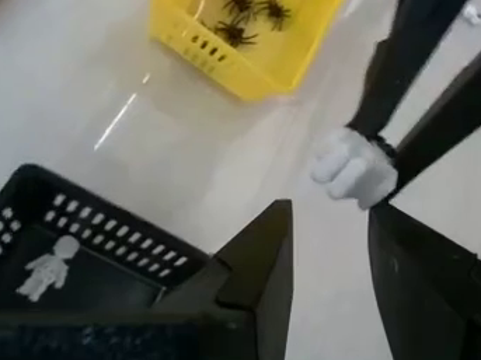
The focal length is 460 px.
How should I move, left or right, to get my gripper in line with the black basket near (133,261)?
Measured against the claw, the black basket near (133,261) lies left.
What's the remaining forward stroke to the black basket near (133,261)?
In the pointing direction, the distance still to close between the jaws and the black basket near (133,261) is 0.120 m.
